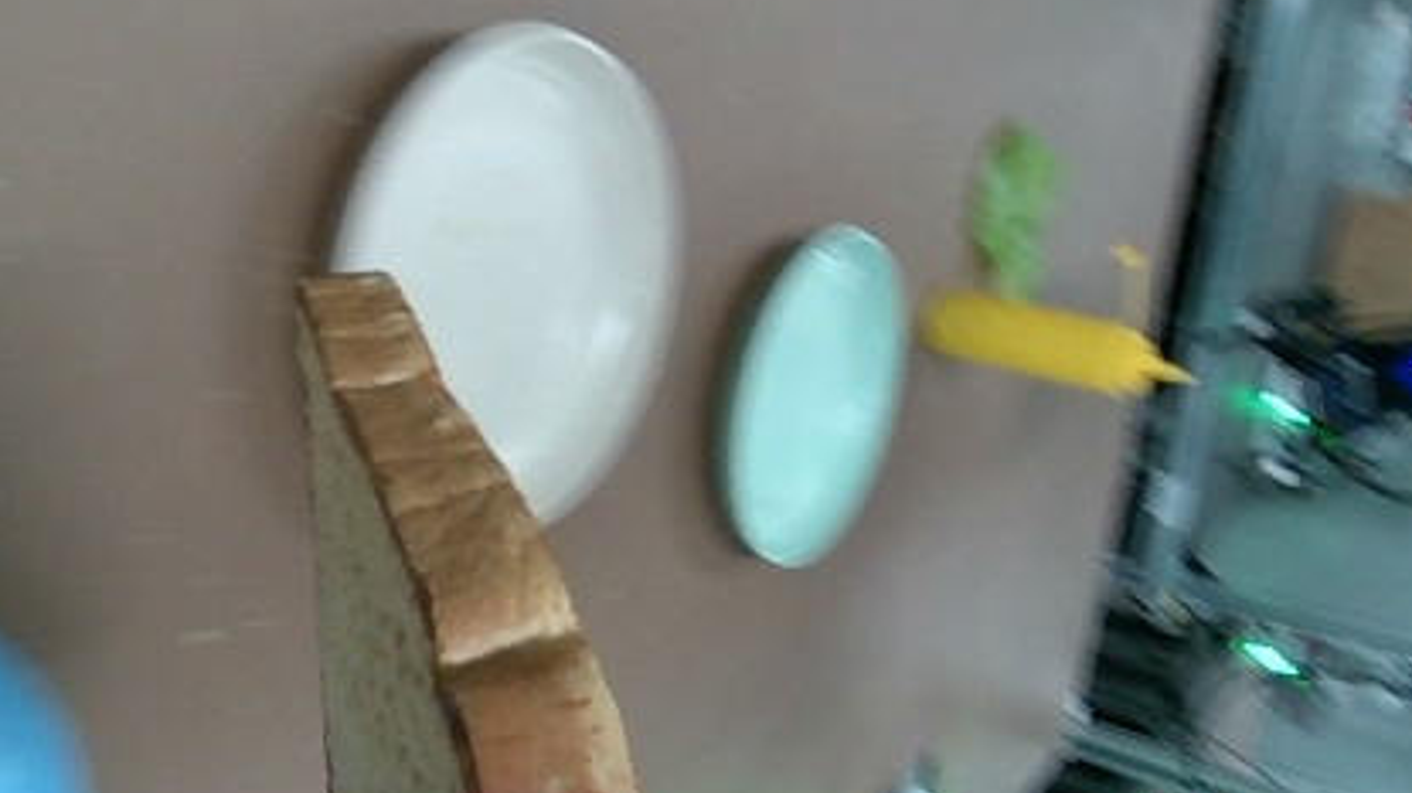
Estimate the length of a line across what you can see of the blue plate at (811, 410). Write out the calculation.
True size ≈ 20.4 cm
Opposite edges: (774, 559), (857, 229)
Size in pixels = sqrt((857 - 774)^2 + (559 - 229)^2) = 340 px
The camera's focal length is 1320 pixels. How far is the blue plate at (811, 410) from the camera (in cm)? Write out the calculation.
Depth = focal length * true size / size in pixels = 1320 * 20.4 / 340 = 79.2 cm
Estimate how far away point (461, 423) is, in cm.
16.8
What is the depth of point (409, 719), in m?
0.147
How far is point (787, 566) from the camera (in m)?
0.867
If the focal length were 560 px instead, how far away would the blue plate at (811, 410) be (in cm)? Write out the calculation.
Depth = focal length * true size / size in pixels = 560 * 20.4 / 340 = 33.6 cm
